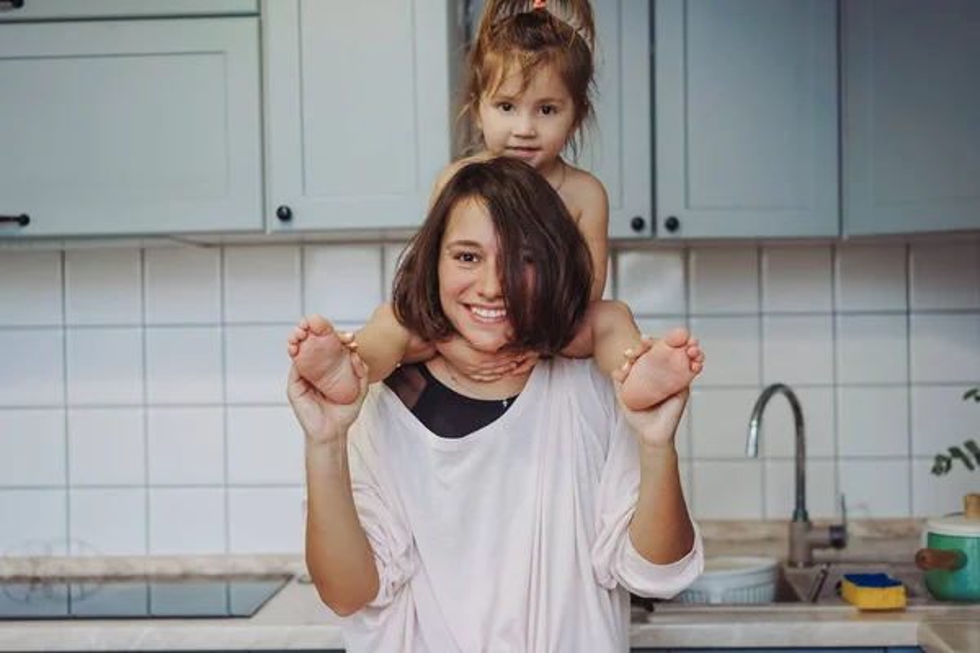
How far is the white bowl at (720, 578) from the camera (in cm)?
197.5
